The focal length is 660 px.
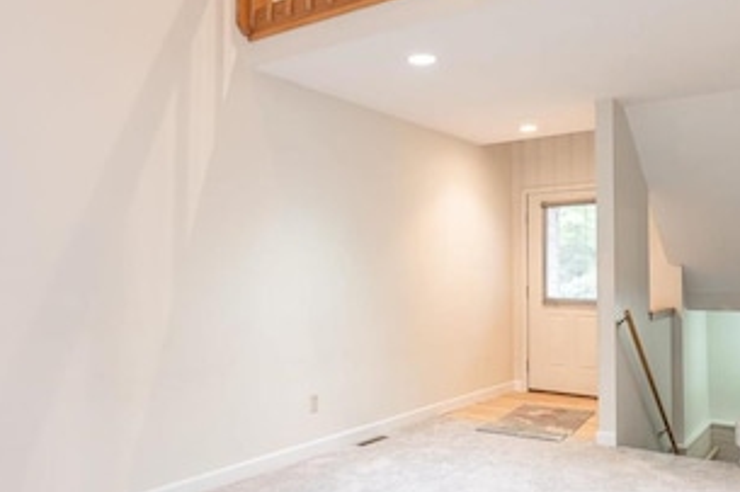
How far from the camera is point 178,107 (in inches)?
128

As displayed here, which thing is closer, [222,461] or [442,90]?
[222,461]

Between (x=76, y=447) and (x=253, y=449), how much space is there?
3.40 ft

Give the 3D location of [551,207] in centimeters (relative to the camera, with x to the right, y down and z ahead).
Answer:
(174, -36, 633)

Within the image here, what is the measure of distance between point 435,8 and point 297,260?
1667 mm

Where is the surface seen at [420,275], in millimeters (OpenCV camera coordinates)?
(385, 225, 4962)

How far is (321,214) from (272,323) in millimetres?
762

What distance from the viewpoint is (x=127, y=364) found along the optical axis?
299 centimetres

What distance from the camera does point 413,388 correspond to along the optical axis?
4839 mm

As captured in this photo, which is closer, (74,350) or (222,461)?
(74,350)

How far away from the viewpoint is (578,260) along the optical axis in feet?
20.5

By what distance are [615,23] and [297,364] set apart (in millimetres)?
2462

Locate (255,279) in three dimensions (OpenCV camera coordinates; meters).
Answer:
(-0.63, 0.19, 3.66)

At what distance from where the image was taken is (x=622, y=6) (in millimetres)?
2752

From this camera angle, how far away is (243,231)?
3587 mm

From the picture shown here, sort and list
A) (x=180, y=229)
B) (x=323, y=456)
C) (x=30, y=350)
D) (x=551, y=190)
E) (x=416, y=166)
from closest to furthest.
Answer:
(x=30, y=350) → (x=180, y=229) → (x=323, y=456) → (x=416, y=166) → (x=551, y=190)

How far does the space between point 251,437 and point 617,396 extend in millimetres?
2254

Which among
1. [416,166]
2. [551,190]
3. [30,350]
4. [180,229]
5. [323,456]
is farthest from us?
[551,190]

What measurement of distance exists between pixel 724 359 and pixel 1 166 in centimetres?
732

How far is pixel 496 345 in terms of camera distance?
19.4 feet

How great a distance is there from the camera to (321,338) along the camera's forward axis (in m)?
4.08

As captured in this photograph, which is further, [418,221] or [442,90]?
[418,221]

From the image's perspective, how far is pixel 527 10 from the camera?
2.83m
